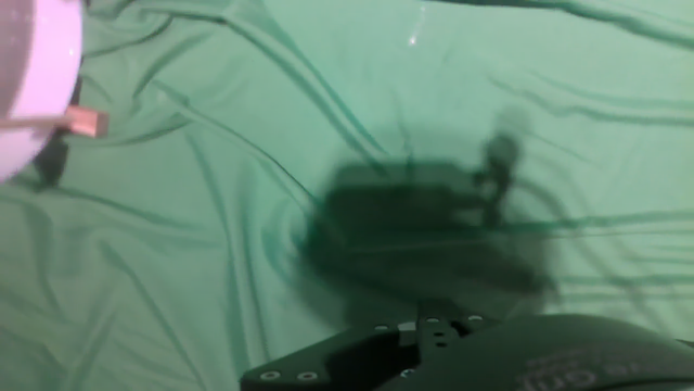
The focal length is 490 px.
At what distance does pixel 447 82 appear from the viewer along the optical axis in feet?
1.30

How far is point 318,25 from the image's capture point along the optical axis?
0.39 metres

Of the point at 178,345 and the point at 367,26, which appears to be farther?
the point at 178,345

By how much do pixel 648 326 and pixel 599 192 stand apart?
0.423 ft

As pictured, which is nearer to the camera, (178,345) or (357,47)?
(357,47)

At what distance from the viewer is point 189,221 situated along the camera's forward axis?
43.1 cm

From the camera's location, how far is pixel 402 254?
0.43 m

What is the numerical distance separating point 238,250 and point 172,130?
0.12 metres

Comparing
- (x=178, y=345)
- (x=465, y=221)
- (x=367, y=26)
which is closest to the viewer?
(x=367, y=26)

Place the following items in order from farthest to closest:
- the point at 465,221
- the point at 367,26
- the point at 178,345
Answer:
the point at 178,345
the point at 465,221
the point at 367,26

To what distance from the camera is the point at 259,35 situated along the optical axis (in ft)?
1.29

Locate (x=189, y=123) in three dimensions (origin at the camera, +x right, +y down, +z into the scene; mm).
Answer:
(-138, -62, 412)

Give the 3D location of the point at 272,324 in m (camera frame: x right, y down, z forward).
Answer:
(-0.074, 0.116, 0.449)

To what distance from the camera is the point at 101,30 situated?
39.8 cm

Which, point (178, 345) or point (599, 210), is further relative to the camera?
point (178, 345)

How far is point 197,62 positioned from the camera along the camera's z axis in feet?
1.31

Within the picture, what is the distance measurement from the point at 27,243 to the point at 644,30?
1.802ft

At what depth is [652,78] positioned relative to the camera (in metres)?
0.38

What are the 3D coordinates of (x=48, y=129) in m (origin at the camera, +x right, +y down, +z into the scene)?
(-0.237, -0.052, 0.382)

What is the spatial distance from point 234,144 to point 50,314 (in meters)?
0.24

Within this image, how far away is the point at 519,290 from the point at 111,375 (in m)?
0.39

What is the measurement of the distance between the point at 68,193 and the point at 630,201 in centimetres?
47.8

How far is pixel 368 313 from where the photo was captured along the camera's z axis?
0.44 metres
